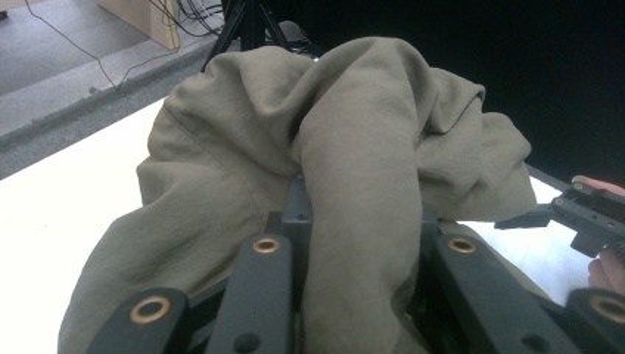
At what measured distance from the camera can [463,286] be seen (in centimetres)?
5.9

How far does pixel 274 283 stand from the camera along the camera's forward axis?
60 mm

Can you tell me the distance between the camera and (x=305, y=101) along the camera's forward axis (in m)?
0.103

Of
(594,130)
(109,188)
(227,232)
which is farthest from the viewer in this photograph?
(594,130)

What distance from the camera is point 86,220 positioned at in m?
0.289

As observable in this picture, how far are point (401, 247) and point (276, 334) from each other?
35 mm

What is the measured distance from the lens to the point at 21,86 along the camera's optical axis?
1.208 metres

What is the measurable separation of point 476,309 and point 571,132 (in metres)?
1.149

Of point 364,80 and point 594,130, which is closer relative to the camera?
point 364,80

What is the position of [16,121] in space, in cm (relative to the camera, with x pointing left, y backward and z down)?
(102.5, -110.1, -19.3)

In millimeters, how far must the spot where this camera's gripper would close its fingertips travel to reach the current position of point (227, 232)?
43

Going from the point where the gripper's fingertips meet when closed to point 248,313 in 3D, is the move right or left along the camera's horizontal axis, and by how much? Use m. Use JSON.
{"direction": "left", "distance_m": 0.020}

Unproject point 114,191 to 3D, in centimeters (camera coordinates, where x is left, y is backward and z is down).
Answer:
(19.6, -31.4, 1.4)

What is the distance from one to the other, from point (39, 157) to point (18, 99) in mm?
312

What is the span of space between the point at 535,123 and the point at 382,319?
1154 millimetres

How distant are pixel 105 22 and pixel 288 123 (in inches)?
75.31

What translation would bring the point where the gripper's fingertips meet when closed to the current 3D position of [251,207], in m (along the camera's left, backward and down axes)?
(0.033, -0.010, 0.004)

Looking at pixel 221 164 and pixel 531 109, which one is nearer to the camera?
pixel 221 164

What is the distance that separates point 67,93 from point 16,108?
15.9 cm

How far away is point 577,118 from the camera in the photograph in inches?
35.48

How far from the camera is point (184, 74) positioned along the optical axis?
1.405 meters

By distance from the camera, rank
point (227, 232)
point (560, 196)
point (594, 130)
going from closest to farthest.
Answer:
point (227, 232) < point (560, 196) < point (594, 130)

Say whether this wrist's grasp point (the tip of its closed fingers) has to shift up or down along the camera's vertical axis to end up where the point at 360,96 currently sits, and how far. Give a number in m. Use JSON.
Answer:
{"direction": "up", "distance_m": 0.029}

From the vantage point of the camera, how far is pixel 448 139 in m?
0.114

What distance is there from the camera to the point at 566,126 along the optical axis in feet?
3.041

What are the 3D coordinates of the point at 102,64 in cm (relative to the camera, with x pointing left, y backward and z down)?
(89.8, -135.4, -48.3)

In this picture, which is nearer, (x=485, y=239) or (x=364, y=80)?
(x=364, y=80)
